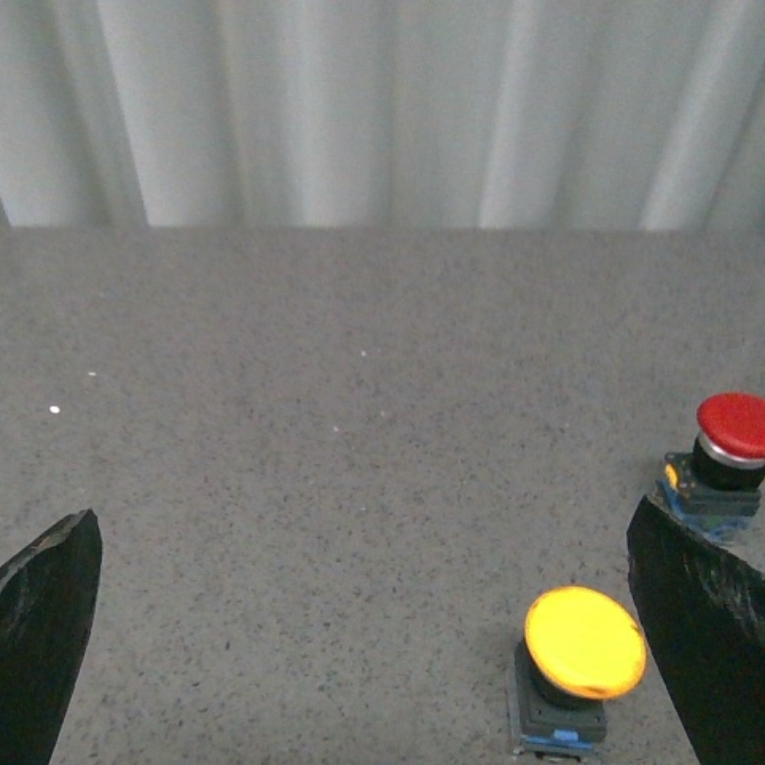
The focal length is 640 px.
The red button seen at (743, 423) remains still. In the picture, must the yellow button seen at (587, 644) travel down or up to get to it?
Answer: up
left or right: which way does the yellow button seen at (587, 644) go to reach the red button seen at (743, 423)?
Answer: right
